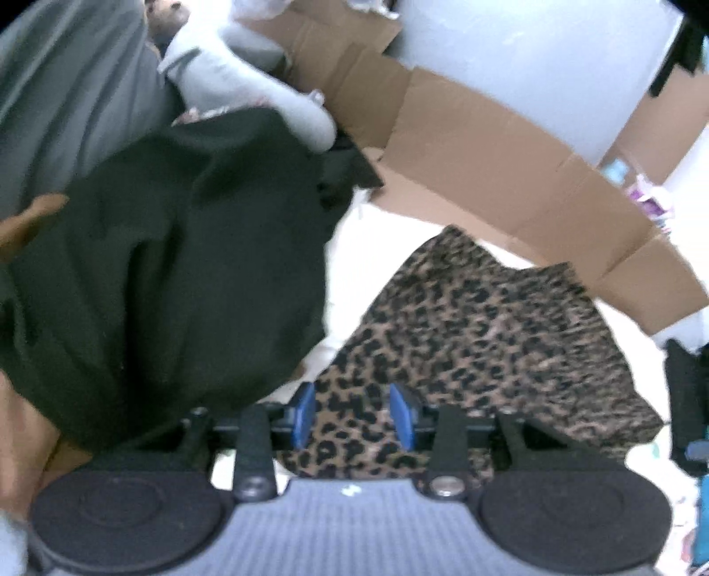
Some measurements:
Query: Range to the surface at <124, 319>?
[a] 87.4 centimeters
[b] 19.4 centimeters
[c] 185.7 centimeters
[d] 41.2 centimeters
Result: [b] 19.4 centimeters
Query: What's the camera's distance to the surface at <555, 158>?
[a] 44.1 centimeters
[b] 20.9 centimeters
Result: [a] 44.1 centimeters
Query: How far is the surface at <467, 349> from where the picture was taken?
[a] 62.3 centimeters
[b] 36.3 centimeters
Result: [b] 36.3 centimeters
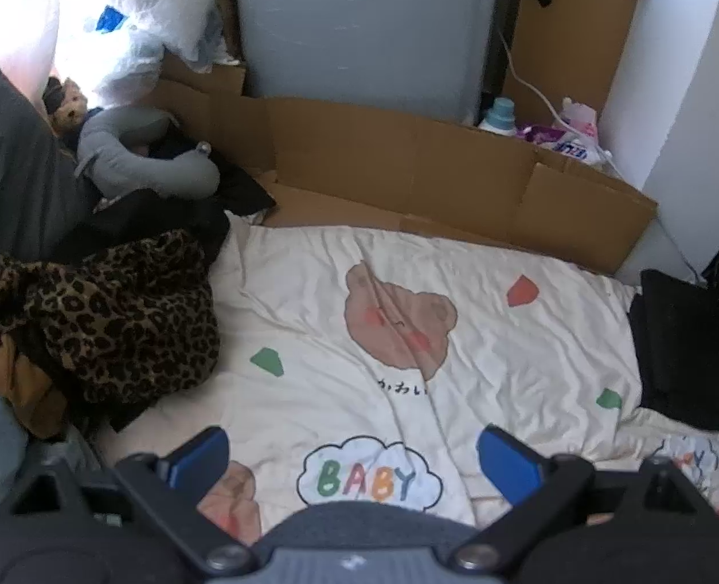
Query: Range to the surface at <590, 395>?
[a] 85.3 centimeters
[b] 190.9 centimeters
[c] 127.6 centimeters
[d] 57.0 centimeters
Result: [d] 57.0 centimeters
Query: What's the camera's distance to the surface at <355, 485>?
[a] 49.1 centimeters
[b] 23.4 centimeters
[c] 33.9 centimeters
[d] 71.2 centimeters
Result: [a] 49.1 centimeters
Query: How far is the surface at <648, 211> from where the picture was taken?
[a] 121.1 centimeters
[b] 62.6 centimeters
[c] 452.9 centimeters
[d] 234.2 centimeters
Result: [b] 62.6 centimeters
